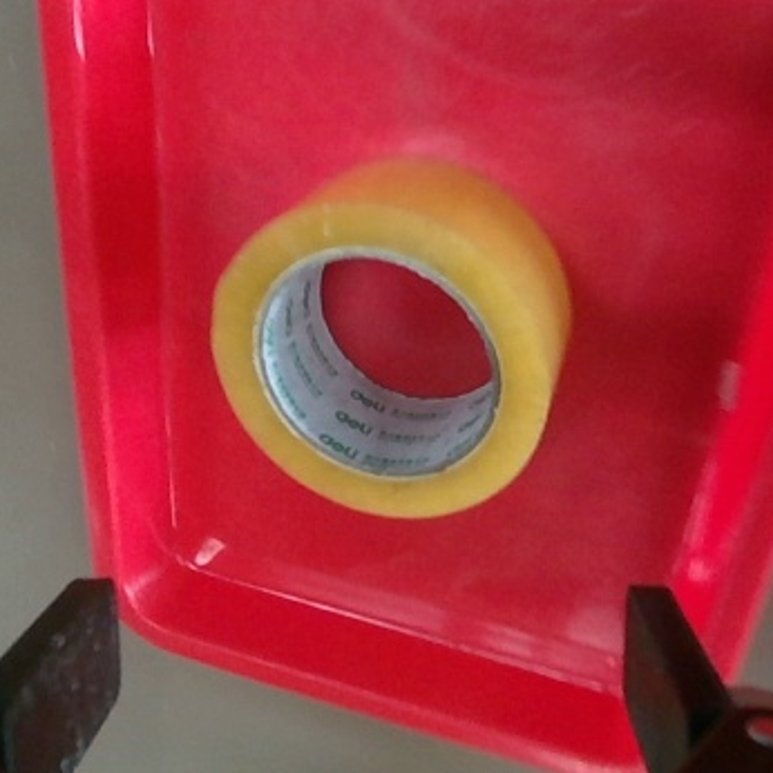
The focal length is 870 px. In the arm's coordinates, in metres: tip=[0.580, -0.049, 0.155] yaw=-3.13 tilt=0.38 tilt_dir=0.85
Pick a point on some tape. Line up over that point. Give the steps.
Tape: pixel (378, 450)
Where the gripper would land: (489, 354)
Offset right in the picture: about -0.042 m
Offset up in the picture: about -0.051 m
Picture right, in the arm's axes = (cos(yaw), sin(yaw)) = (cos(-3.13), sin(-3.13)) = (-1.000, -0.012)
Picture up, in the arm's axes = (-sin(yaw), cos(yaw)) = (0.012, -1.000)
Move = offset right * picture right + offset up * picture up = -0.042 * (-1.000, -0.012) + (-0.051) * (0.012, -1.000) = (0.041, 0.052) m
Target = tip + move = (0.580, -0.049) + (0.041, 0.052) = (0.621, 0.003) m
Distance to move = sqrt(0.041^2 + 0.052^2) = 0.066 m
Lined up to begin with (within 0.02 m)? 0.066 >= 0.02, so no
